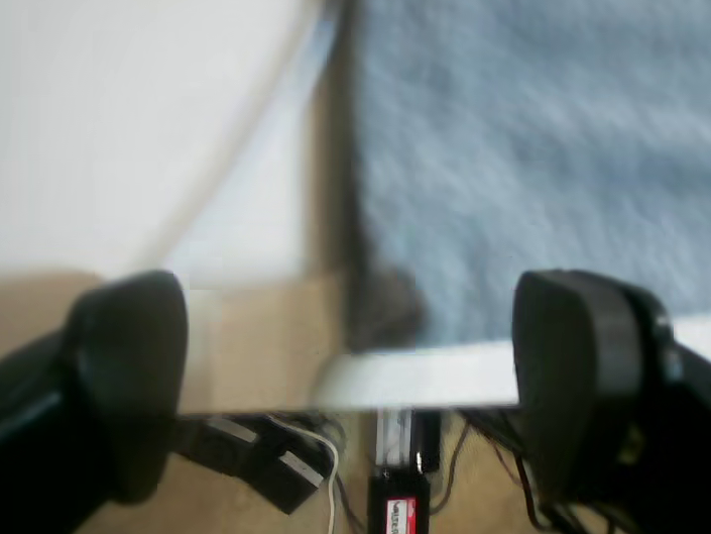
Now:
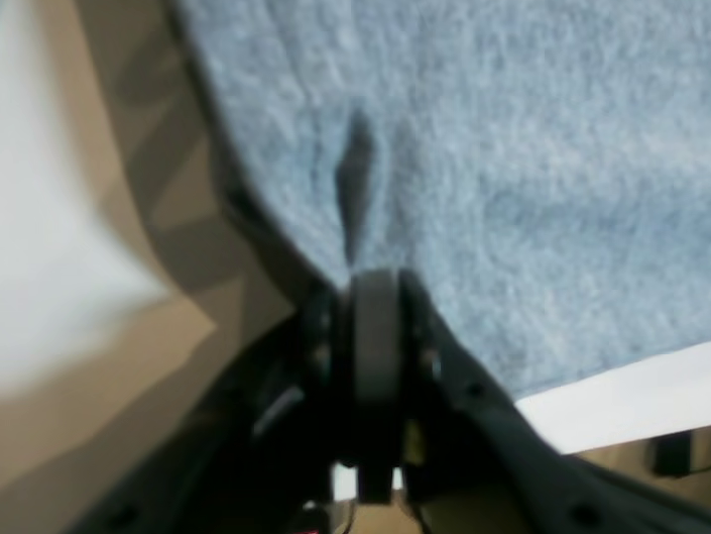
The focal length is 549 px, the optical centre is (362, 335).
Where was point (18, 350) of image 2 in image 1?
[243, 234]
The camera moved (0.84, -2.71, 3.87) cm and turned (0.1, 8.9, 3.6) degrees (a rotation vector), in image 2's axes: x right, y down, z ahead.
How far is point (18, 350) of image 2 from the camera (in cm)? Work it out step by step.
In image 1: (243, 234)
Lens distortion: small
With the camera's turn undone = (243, 234) rotated by (-0.1, -8.9, -3.6) degrees = (143, 241)
Parallax in x = 143 - 18 = 125 px
Pixels from centre = 143 - 362 = -219 px
Depth = (focal length · move right - pixels from centre · move ahead) / parallax = (549 · 0.84 - (-219) · 3.87) / 125 = (461.16 - (-847.53)) / 125 = 1308.69 / 125 = 10.5 cm
